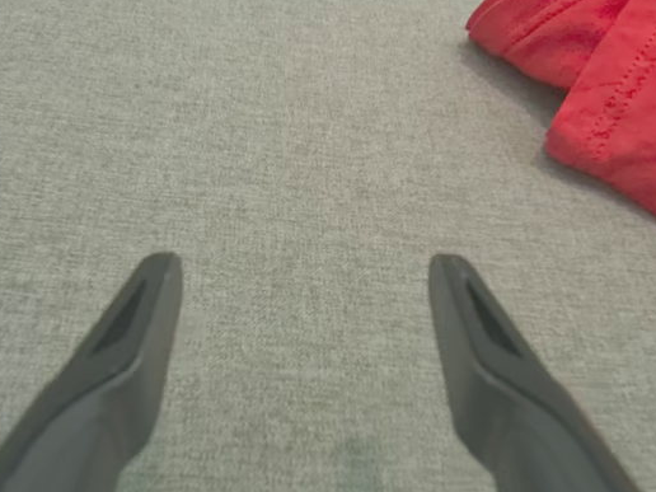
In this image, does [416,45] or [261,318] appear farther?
[416,45]

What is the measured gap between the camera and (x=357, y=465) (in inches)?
5.41

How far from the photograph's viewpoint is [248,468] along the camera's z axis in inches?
5.20

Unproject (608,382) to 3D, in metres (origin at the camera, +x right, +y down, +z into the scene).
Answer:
(0.073, 0.035, 0.165)

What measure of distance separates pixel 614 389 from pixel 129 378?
0.132 meters

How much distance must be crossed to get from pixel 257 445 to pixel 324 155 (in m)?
0.098

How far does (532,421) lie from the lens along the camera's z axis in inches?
2.94

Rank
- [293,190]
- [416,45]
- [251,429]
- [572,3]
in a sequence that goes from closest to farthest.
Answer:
1. [251,429]
2. [293,190]
3. [572,3]
4. [416,45]

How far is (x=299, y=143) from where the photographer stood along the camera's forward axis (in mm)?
201

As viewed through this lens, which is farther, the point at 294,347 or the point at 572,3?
the point at 572,3

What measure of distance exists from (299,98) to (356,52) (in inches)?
1.69

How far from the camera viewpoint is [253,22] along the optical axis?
0.247 metres

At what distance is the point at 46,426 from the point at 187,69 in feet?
0.551

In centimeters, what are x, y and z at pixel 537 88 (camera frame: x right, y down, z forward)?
(8.4, -6.4, 25.3)

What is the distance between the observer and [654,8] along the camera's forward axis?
7.89 inches

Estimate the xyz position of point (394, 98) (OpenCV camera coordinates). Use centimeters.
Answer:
(2.4, -5.5, 22.8)

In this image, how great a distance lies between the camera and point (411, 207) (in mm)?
191

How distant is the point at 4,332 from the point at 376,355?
0.291ft

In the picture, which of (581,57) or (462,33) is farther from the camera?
(462,33)

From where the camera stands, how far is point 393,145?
0.686 feet

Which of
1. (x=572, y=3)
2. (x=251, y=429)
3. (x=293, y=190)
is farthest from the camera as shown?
(x=572, y=3)

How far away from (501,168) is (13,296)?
0.156 meters

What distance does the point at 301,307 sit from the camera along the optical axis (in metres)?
0.160
